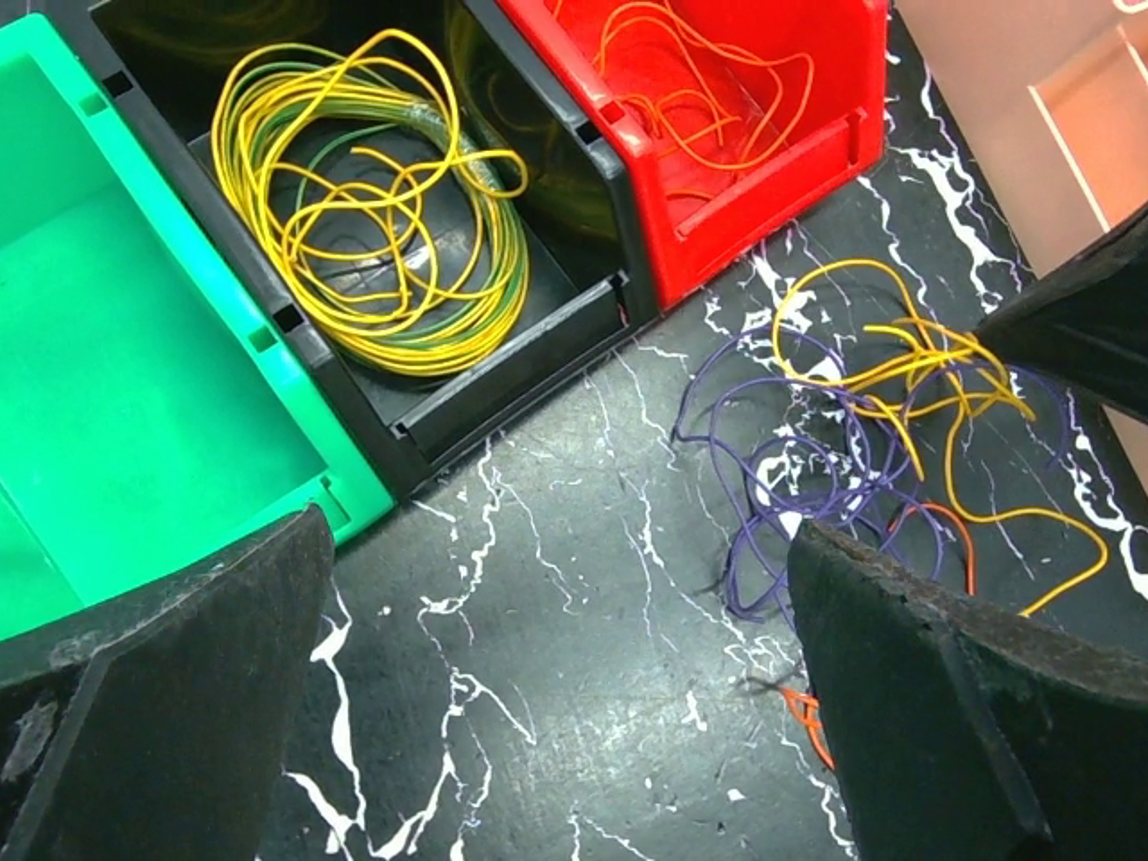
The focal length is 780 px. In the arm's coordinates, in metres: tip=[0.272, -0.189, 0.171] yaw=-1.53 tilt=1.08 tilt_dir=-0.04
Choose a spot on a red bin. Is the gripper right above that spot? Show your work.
Red bin: pixel (729, 90)
Where the gripper would land: (497, 563)
Offset right in the picture ≈ 0.099 m
Offset up in the picture ≈ 0.209 m
Picture right, in the arm's axes = (cos(yaw), sin(yaw)) = (cos(-1.53), sin(-1.53)) = (0.041, -0.999)
Picture up, in the arm's axes = (-sin(yaw), cos(yaw)) = (0.999, 0.041)
Move = offset right · picture right + offset up · picture up = 0.099 · (0.041, -0.999) + 0.209 · (0.999, 0.041) = (0.213, -0.090) m
Goal = tip + move = (0.272, -0.189) + (0.213, -0.090) = (0.485, -0.279) m
Distance to move = √(0.213² + (-0.090)²) = 0.231 m
Lined up (within 0.02 m)? 0.231 ≥ 0.02, so no
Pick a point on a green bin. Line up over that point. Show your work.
Green bin: pixel (79, 422)
Where the gripper would land: (497, 563)
Offset right in the picture ≈ -0.156 m
Offset up in the picture ≈ 0.049 m
Picture right, in the arm's axes = (cos(yaw), sin(yaw)) = (cos(-1.53), sin(-1.53)) = (0.041, -0.999)
Picture up, in the arm's axes = (-sin(yaw), cos(yaw)) = (0.999, 0.041)
Move = offset right · picture right + offset up · picture up = -0.156 · (0.041, -0.999) + 0.049 · (0.999, 0.041) = (0.043, 0.158) m
Goal = tip + move = (0.272, -0.189) + (0.043, 0.158) = (0.315, -0.031) m
Distance to move = √(0.043² + 0.158²) = 0.164 m
Already lined up (within 0.02 m)? 0.164 ≥ 0.02, so no
